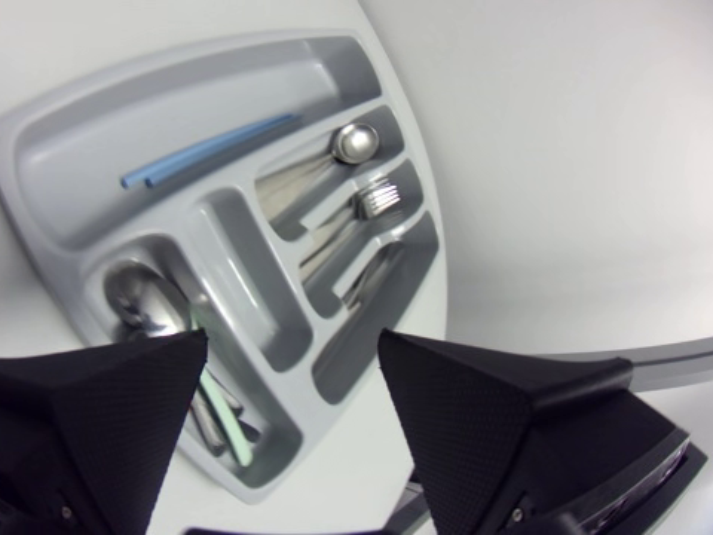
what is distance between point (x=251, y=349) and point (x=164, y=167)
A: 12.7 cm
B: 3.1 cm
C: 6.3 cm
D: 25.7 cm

A

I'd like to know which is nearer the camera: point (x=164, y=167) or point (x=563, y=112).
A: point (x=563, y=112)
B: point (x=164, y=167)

B

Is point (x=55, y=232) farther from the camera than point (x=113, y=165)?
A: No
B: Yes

A

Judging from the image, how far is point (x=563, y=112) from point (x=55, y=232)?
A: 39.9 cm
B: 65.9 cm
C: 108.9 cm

B

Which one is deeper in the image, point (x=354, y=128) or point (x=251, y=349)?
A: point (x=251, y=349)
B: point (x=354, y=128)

B

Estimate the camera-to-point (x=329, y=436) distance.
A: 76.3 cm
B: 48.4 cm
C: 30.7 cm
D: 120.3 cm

C

